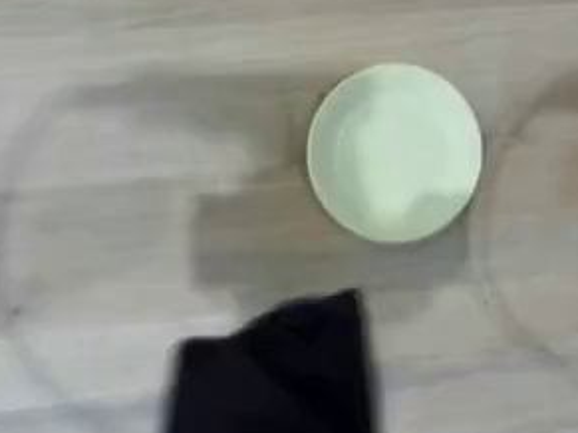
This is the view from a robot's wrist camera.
From the viewpoint of this shot, is the spot at 527,24 under 1000 mm away? Answer: yep
How far is it from the spot at 128,273 over to the spot at 563,253? Answer: 293 mm
What depth would a depth sensor at the camera report for the spot at 563,253? Answer: 491 mm
For this image, determine the depth of the spot at 354,24. Answer: 466 mm
